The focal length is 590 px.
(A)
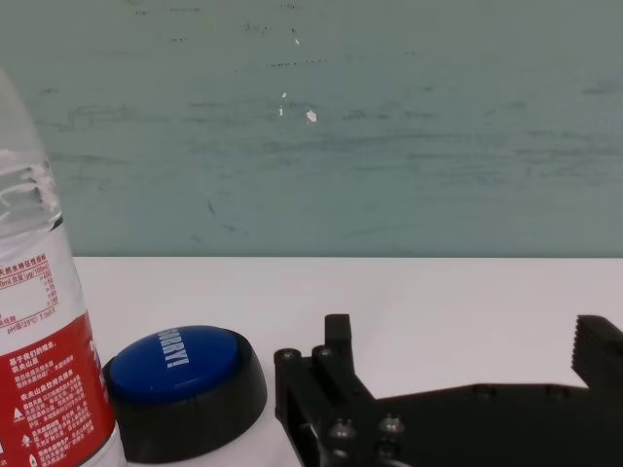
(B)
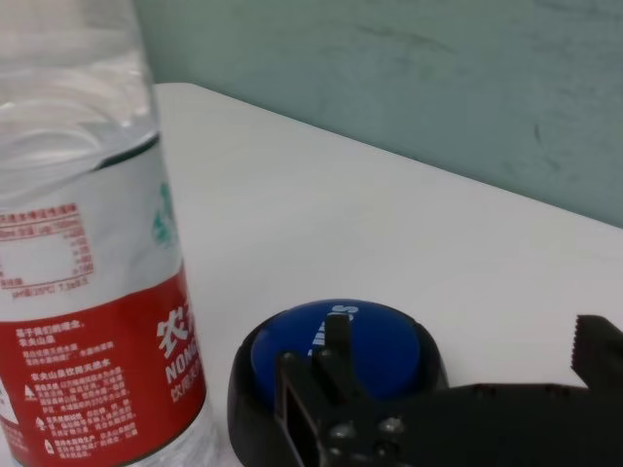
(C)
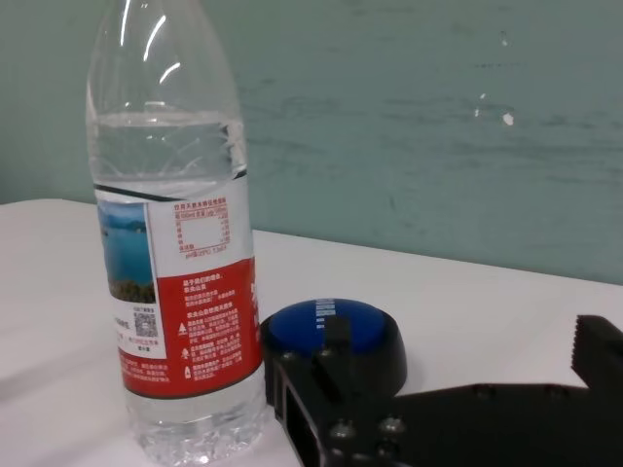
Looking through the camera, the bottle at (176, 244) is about 23.2 cm away.
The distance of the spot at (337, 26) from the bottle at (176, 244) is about 37.5 cm.
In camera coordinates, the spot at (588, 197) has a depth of 45.1 cm.
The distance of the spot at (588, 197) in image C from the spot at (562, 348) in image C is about 14.8 cm.
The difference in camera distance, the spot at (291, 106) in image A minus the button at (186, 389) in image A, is 20.9 cm.
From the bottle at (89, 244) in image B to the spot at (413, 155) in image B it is 39.5 cm.
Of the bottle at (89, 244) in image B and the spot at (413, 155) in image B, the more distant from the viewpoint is the spot at (413, 155) in image B.
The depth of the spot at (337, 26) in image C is 54.2 cm.
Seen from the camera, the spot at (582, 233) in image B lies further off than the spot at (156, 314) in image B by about 19.6 cm.
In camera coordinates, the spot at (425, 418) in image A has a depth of 10.7 cm.
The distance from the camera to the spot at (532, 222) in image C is 48.1 cm.
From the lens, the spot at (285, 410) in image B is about 14.3 cm away.
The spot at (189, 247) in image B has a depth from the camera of 38.4 cm.
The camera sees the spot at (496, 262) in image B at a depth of 34.0 cm.
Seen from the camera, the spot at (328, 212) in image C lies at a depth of 60.3 cm.
